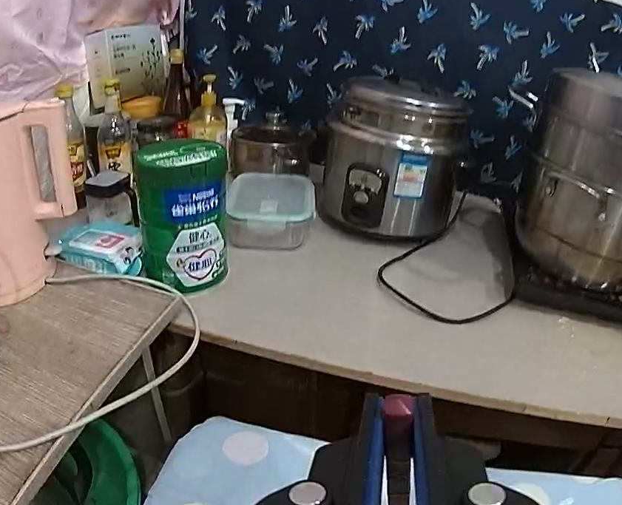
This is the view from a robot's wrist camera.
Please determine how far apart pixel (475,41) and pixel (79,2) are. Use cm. 82 cm
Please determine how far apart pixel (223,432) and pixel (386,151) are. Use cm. 48 cm
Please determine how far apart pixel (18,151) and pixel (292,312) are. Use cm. 43 cm
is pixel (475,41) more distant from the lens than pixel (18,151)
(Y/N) Y
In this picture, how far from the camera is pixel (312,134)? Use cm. 97 cm
